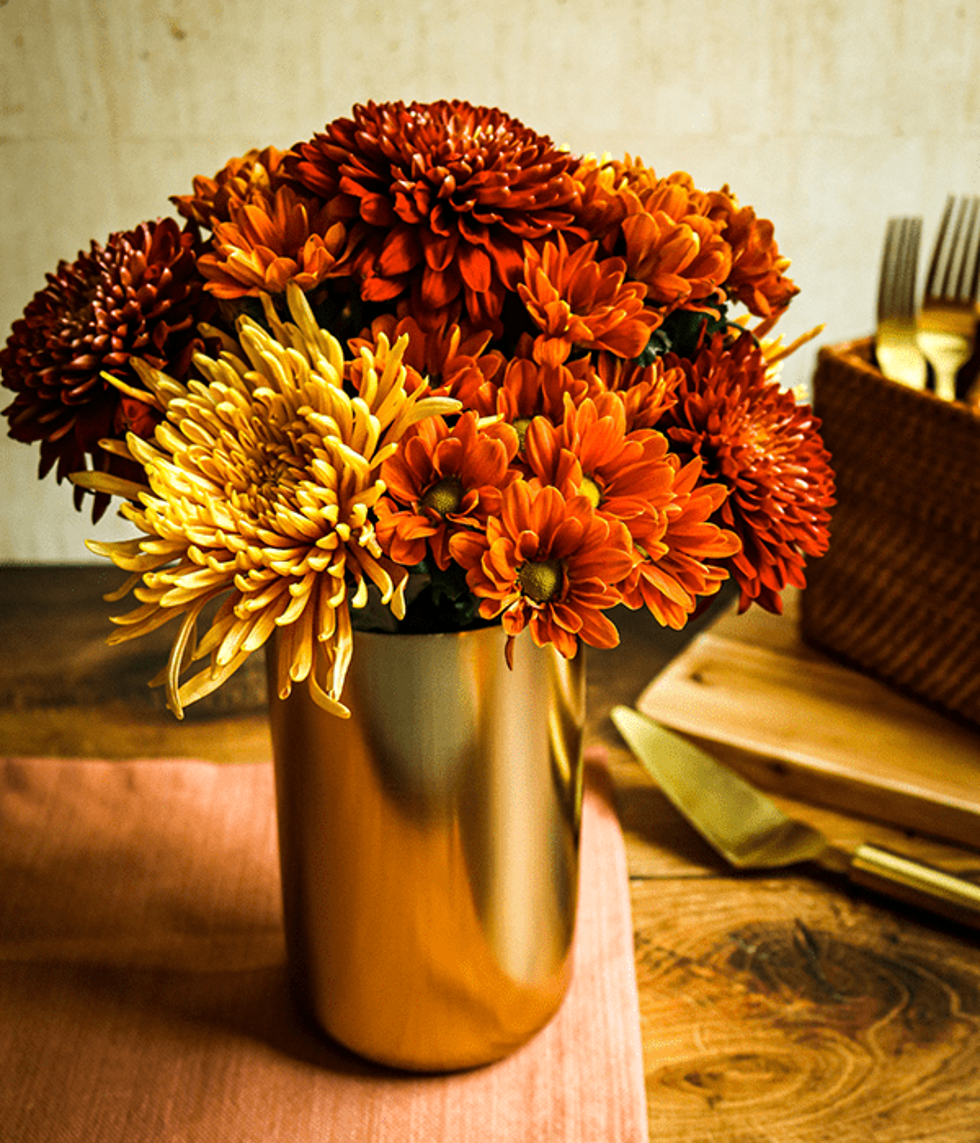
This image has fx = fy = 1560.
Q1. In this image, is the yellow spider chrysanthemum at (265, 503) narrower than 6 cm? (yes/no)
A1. No.

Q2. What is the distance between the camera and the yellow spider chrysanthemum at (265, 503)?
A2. 48.2 cm.

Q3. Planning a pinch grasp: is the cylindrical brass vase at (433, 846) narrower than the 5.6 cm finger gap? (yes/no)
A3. No.

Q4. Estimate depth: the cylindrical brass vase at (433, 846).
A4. 56.7 cm.

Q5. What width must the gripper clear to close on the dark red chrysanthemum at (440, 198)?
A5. 9.0 cm.

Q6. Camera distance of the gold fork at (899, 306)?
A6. 85.3 cm.

